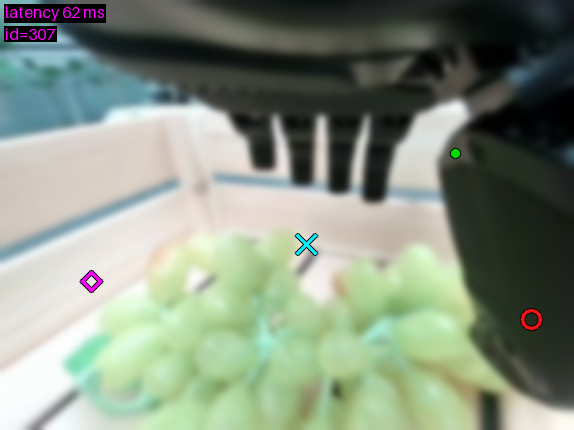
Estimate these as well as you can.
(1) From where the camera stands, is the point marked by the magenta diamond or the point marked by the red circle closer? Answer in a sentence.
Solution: Out of the point marked by the magenta diamond and the point marked by the red circle, closest to the camera is the point marked by the red circle.
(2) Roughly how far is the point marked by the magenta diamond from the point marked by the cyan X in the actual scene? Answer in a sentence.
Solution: The straight-line distance between the point marked by the magenta diamond and the point marked by the cyan X is 17.2 centimeters.
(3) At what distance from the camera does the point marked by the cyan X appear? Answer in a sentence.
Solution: Looking through the camera, the point marked by the cyan X is about 29.0 centimeters away.
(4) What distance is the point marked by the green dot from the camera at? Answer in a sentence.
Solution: The camera is separated from the point marked by the green dot by 5.9 centimeters.
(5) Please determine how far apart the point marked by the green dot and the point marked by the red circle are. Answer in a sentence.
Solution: Going straight from the point marked by the green dot to the point marked by the red circle covers 3.5 centimeters.
